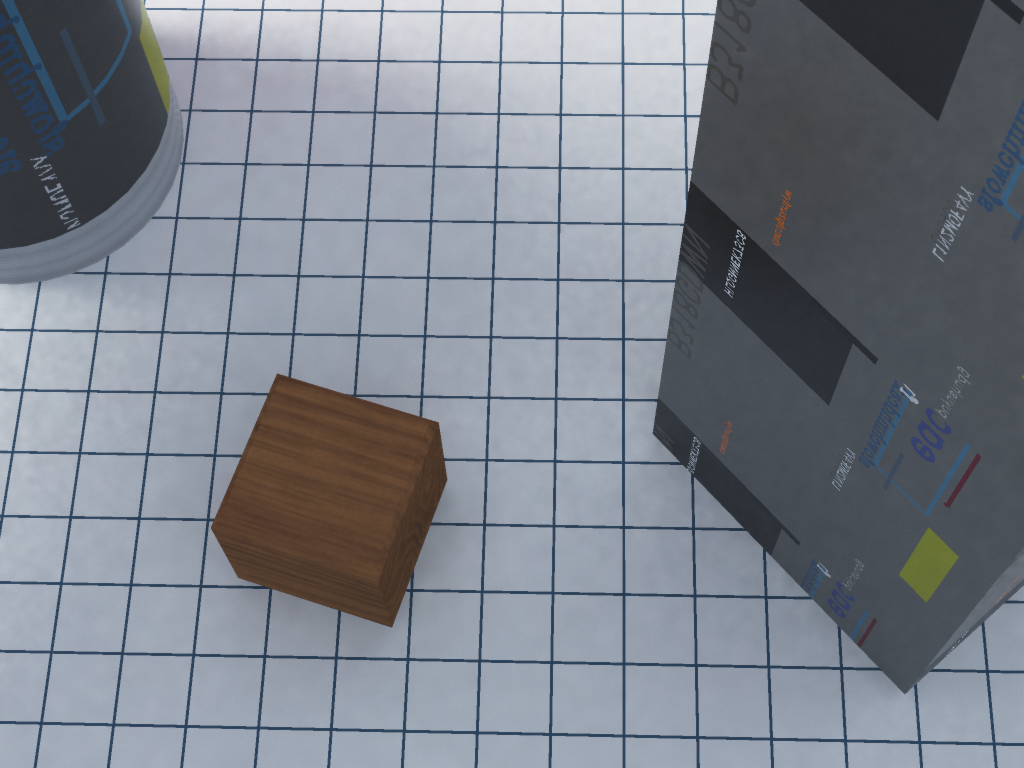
Prompt: Quick one: pixel (290, 256) nearer the lens than the cube at (332, 499)?
Response: No

Prompt: What's the depth to pixel (60, 257)? Use inches. Digits only.
Response: 13.5

Prompt: Is pixel (19, 115) or is pixel (805, 122) the farther one from the camera?
Response: pixel (19, 115)

Prompt: is pixel (894, 670) further away than 5 inches from cam
Response: Yes

Prompt: Depth-wise, how much farther is pixel (33, 274) than pixel (48, 35)? Use inches. Digits only.
Response: 2.2

Prompt: What is the direct line distance between pixel (19, 115) and the cube at (332, 499)? Use inches. Digits only.
Response: 3.5

